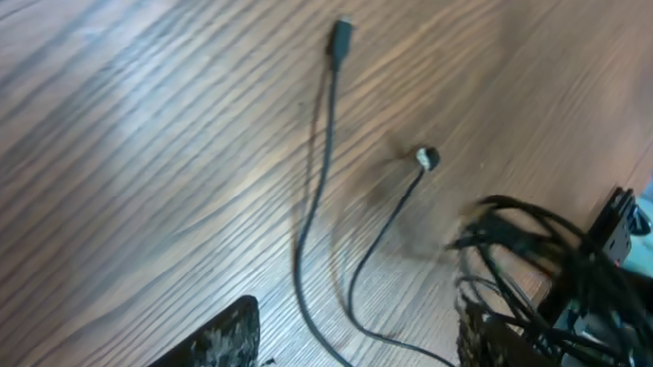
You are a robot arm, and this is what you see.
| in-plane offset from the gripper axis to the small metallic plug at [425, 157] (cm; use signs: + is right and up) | 5.0, -4.8 |
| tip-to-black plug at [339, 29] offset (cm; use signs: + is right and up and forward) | -1.6, 5.2, 20.1 |
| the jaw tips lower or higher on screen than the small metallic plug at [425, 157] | lower |
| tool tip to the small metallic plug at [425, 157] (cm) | 23.4 |
